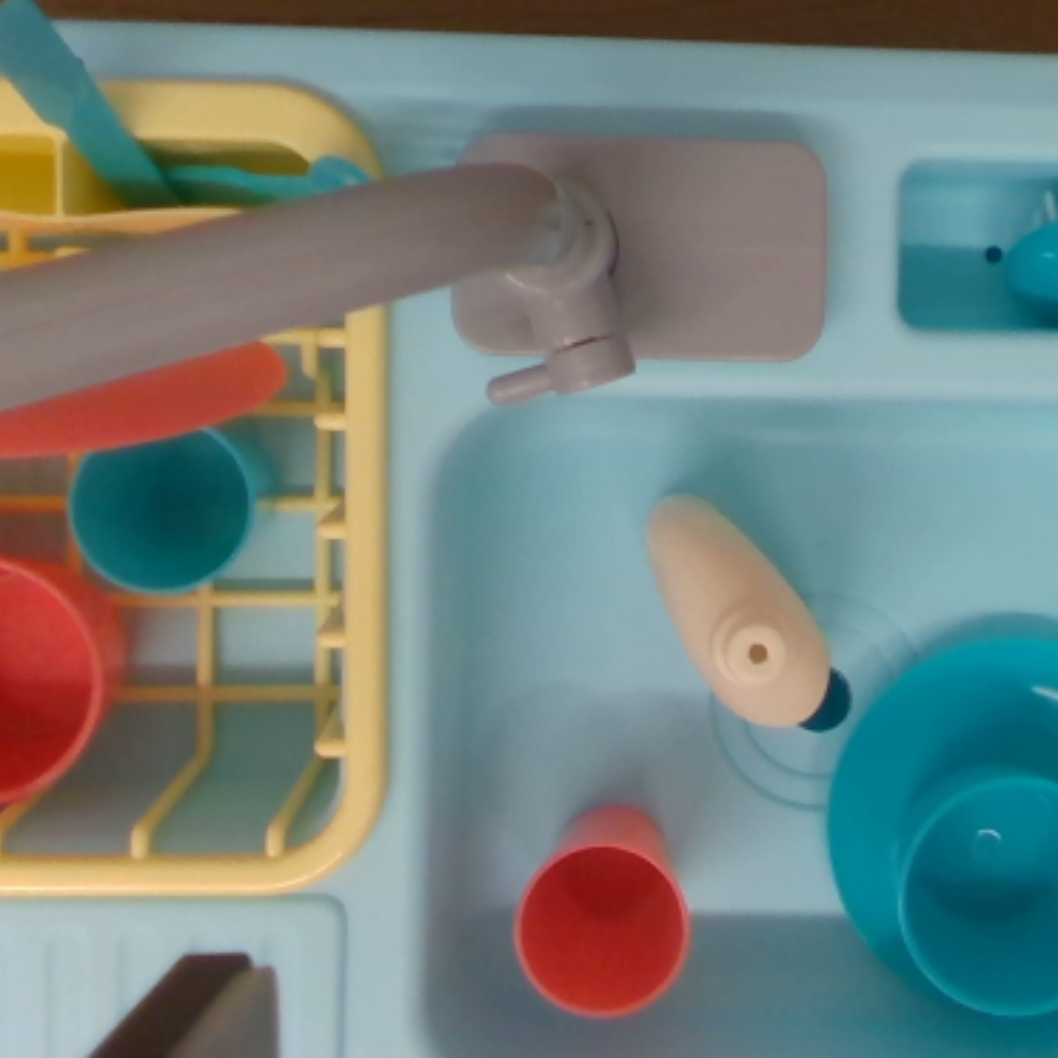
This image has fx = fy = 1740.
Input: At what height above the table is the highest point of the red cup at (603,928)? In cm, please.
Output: 9.5 cm.
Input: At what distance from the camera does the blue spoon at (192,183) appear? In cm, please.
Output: 41.2 cm.
